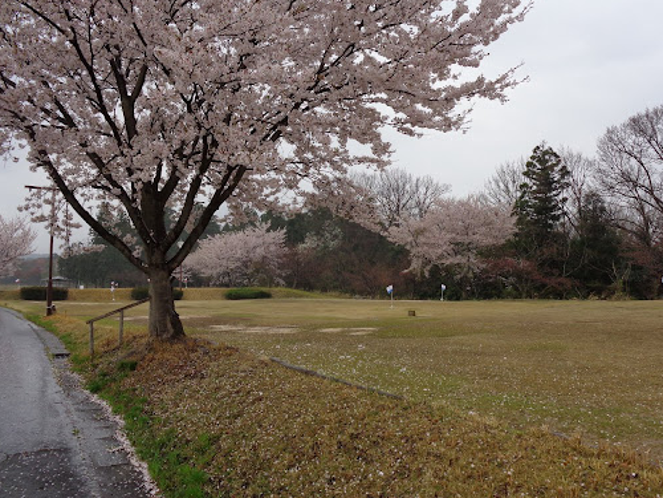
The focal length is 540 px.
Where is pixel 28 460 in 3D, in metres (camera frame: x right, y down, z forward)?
(-3.59, 2.50, 6.49)

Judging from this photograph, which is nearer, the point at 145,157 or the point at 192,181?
the point at 145,157

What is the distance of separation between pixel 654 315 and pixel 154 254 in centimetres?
1842

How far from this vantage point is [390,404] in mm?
6312

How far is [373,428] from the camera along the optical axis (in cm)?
563

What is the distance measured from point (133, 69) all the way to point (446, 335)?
10.5 metres

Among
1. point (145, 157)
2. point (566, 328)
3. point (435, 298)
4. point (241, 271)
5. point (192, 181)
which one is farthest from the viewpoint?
point (241, 271)

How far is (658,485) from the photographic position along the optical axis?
12.1ft

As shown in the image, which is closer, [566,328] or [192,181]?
[192,181]

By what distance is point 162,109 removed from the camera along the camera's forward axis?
36.7 feet

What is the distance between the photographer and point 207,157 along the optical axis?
34.9 feet

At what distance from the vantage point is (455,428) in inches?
210

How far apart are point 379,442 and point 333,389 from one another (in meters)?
2.01

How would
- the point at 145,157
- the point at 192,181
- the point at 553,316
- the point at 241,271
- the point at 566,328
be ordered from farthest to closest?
the point at 241,271 → the point at 553,316 → the point at 566,328 → the point at 192,181 → the point at 145,157

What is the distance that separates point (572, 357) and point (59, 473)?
909cm

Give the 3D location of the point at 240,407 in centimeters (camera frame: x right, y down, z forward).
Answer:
(-119, 208, 709)

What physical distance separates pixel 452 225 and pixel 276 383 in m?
36.9

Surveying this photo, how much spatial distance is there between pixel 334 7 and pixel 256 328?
1192cm

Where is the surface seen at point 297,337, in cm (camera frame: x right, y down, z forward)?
(-96, 255, 1535)

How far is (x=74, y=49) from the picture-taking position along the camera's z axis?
11.1 m

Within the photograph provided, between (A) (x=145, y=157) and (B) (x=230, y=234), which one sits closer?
(A) (x=145, y=157)

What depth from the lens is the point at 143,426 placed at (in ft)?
24.9

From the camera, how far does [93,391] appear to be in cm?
1046
